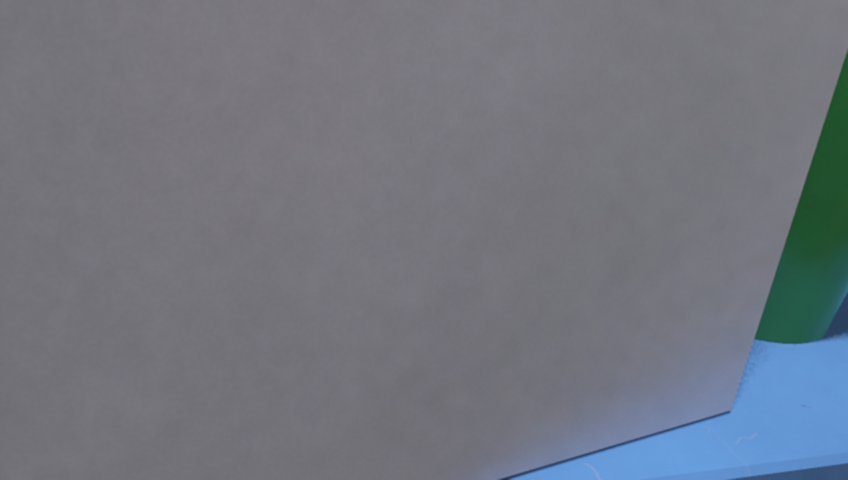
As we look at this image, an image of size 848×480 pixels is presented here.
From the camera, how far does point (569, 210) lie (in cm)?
17.9

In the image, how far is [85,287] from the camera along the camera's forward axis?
0.13 meters

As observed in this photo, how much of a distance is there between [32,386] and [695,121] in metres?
0.14

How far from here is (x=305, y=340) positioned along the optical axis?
15.4cm

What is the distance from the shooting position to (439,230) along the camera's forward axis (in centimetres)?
16.1

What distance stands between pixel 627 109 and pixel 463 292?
0.170ft

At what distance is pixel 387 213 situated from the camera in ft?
0.50

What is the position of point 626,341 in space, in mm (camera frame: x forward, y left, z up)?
(208, -50, -25)

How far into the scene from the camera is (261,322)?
0.15 meters

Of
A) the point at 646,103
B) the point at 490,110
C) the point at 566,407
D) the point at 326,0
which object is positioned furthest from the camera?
the point at 566,407

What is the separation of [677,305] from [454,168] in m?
0.09

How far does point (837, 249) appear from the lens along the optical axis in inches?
11.26

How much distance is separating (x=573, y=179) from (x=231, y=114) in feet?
0.25

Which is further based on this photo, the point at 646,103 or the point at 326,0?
the point at 646,103

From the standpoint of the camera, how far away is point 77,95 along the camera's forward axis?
11.6 centimetres

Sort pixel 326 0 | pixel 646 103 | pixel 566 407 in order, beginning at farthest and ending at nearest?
pixel 566 407
pixel 646 103
pixel 326 0

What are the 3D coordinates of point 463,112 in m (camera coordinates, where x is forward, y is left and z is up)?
(0.154, -0.007, 0.023)

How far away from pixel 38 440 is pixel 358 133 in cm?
7.1

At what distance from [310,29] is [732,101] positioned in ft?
0.36

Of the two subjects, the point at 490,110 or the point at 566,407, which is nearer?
the point at 490,110

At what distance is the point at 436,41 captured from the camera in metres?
0.14

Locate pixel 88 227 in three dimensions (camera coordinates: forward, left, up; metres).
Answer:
(0.124, 0.049, 0.002)

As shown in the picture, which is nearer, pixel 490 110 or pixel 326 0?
pixel 326 0
